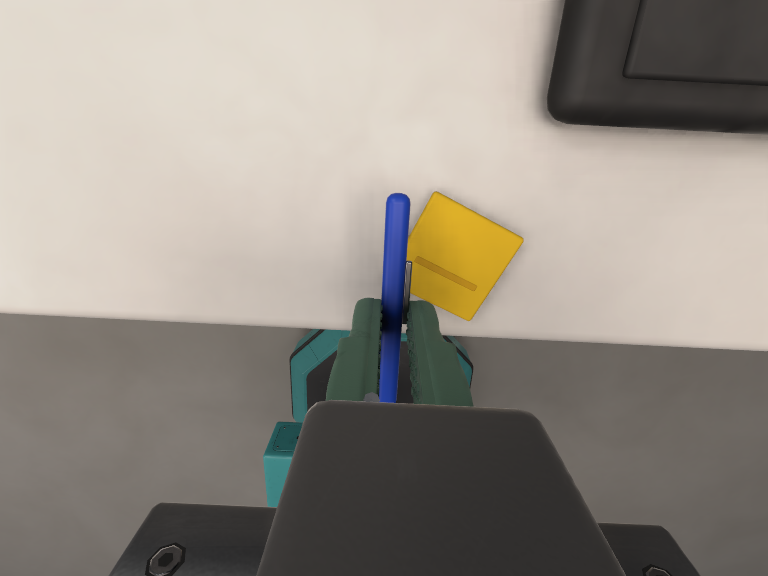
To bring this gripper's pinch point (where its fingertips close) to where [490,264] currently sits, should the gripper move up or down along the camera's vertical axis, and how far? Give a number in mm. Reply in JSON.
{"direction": "up", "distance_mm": 25}

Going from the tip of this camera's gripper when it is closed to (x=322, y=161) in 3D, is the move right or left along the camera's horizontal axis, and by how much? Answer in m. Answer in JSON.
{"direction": "left", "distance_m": 0.035}

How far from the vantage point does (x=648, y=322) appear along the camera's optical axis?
0.214m

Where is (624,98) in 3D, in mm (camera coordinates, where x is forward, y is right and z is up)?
(152, 99, 78)

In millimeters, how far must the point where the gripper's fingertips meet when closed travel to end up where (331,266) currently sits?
55

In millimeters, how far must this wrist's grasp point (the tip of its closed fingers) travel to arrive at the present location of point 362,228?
55

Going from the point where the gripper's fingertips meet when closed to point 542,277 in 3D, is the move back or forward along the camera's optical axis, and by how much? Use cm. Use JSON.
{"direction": "forward", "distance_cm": 3.6}

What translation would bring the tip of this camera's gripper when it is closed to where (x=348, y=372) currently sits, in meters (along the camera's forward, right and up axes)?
(-0.059, -0.015, -0.012)

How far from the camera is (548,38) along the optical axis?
0.164m

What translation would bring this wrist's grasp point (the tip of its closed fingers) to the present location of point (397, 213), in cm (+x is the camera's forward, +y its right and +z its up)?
(-2.1, 0.1, 4.2)

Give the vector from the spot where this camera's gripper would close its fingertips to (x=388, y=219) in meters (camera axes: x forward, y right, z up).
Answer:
(-0.019, -0.003, 0.040)

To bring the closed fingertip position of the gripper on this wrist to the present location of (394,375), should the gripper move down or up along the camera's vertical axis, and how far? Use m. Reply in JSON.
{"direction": "down", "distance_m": 0.029}

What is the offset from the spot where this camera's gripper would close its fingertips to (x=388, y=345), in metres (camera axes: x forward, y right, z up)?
(0.001, -0.003, -0.014)

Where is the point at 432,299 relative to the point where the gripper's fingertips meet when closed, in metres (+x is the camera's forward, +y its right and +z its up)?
(0.038, 0.022, 0.006)

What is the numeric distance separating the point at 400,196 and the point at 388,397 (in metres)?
0.096

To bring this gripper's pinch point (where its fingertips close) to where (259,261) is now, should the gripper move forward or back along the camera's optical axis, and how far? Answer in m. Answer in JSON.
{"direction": "forward", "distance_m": 0.035}

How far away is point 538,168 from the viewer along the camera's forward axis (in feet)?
0.602

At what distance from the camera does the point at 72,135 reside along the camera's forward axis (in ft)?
0.593

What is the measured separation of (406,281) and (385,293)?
1.1 cm
